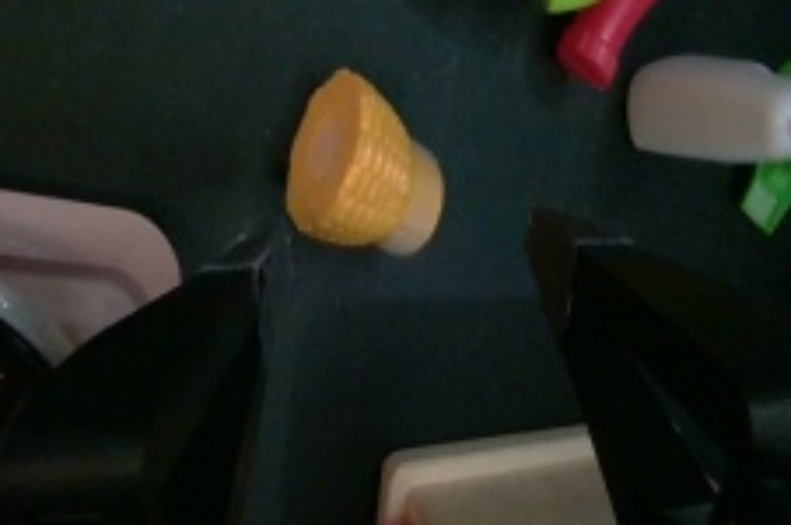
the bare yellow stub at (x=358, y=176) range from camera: 151mm
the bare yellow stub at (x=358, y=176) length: 47mm
